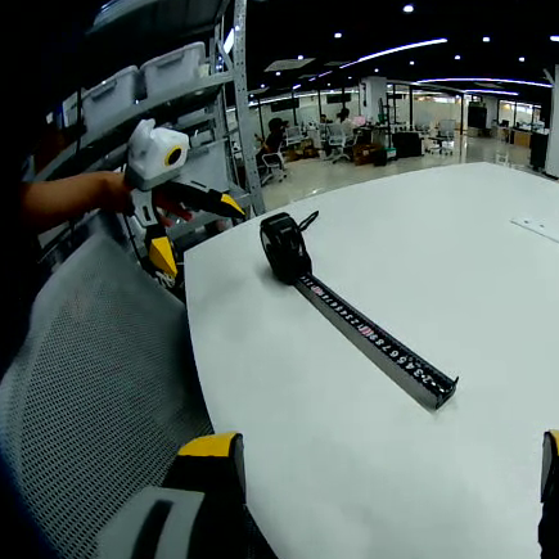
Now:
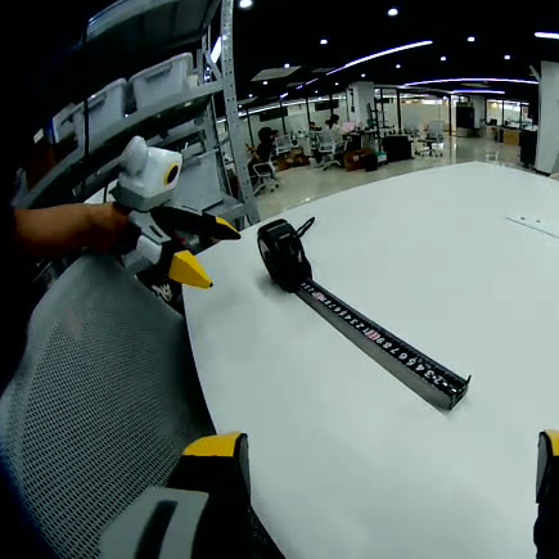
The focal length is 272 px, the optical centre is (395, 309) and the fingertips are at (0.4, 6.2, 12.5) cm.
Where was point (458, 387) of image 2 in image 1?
[445, 387]
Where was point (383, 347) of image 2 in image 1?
[376, 344]
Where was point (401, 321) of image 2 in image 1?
[398, 321]
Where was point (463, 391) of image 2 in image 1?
[450, 391]
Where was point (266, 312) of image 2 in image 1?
[265, 305]
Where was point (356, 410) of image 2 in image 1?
[347, 406]
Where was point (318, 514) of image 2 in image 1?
[308, 512]
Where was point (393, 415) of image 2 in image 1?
[384, 414]
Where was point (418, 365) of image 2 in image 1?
[408, 363]
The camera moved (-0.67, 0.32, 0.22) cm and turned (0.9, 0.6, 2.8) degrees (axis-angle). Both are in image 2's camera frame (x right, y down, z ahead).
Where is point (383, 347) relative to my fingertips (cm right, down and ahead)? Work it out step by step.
Match in image 1: (376, 344)
Lens distortion: small
Without the rotation = (376, 344) rotated by (-0.9, -0.6, -2.8) degrees = (375, 349)
Disparity in x = 375 - 383 = -8 px, too small to triangulate
Depth by eye ~ 24.8 cm
Right of the camera = (x - centre x) * depth / focal length = (383 - 395) * 24.8 / 272 = -1.1 cm
Down from the camera = (y - centre y) * depth / focal length = (347 - 309) * 24.8 / 272 = 3.5 cm
Offset = (right, down, depth) - fingertips = (-1.1, 3.5, 24.8) - (0.4, 6.2, 12.5) = (-1.5, -2.7, 12.3) cm
Between the fingers? no
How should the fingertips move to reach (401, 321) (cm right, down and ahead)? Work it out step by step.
Match in image 1: (398, 321)
Lens distortion: small
Without the rotation = (398, 321) rotated by (-0.9, -0.6, -2.8) degrees = (396, 325)
Disparity in x = 396 - 401 = -5 px, too small to triangulate
Depth by eye ~ 28.9 cm
Right of the camera = (x - centre x) * depth / focal length = (401 - 395) * 28.9 / 272 = 0.6 cm
Down from the camera = (y - centre y) * depth / focal length = (321 - 309) * 28.9 / 272 = 1.3 cm
Offset = (right, down, depth) - fingertips = (0.6, 1.3, 28.9) - (0.4, 6.2, 12.5) = (0.2, -4.9, 16.4) cm
Between the fingers? no
